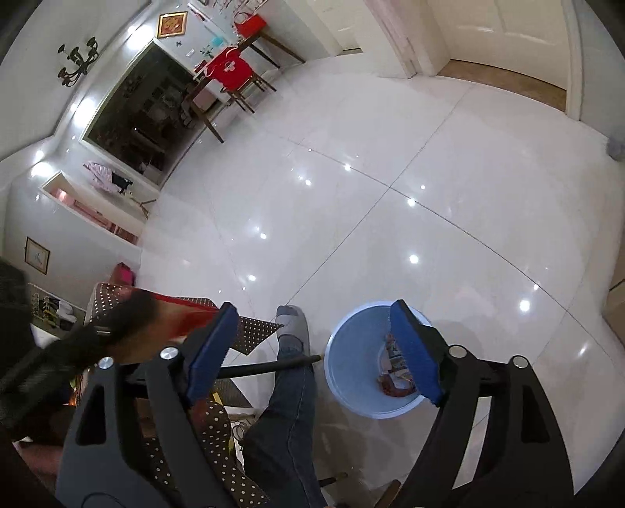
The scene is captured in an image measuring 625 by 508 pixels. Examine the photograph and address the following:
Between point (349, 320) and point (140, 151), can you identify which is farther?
point (140, 151)

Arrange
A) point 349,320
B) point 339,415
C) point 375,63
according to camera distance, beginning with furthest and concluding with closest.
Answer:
point 375,63, point 339,415, point 349,320

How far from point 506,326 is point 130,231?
4.862m

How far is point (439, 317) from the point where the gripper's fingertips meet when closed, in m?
0.670

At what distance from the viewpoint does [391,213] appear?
904 millimetres

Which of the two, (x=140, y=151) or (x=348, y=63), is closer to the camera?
(x=348, y=63)

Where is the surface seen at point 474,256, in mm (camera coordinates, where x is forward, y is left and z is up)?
(649, -512, -47)

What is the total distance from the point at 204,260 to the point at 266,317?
2.739ft

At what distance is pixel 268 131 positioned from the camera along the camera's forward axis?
6.406 feet

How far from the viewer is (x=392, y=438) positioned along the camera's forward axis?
53.5 centimetres

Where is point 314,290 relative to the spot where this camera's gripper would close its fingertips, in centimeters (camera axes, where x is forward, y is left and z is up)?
(83.1, -0.3, -15.7)

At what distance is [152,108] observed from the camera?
3.701 m

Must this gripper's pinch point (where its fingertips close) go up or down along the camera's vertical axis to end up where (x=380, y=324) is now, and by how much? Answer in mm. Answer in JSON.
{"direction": "down", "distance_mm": 181}

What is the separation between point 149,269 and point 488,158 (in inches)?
127.37

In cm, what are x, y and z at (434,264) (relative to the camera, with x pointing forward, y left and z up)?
(72.3, -39.8, -7.3)

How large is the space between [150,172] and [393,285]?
203.95 inches

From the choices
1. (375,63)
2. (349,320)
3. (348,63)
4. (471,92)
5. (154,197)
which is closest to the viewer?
(349,320)

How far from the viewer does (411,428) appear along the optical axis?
52.5 centimetres

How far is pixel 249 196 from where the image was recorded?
63.23 inches

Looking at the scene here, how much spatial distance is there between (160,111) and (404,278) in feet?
18.218

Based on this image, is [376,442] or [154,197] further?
[154,197]

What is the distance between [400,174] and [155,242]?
9.911 feet

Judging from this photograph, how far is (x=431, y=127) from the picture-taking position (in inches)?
37.71

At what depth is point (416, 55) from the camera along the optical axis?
1.036 meters

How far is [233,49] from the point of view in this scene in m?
1.888

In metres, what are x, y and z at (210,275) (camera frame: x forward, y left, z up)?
(1.482, 0.673, -0.217)

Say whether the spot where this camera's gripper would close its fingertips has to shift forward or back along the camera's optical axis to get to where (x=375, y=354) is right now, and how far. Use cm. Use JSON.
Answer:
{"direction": "forward", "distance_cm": 48.5}
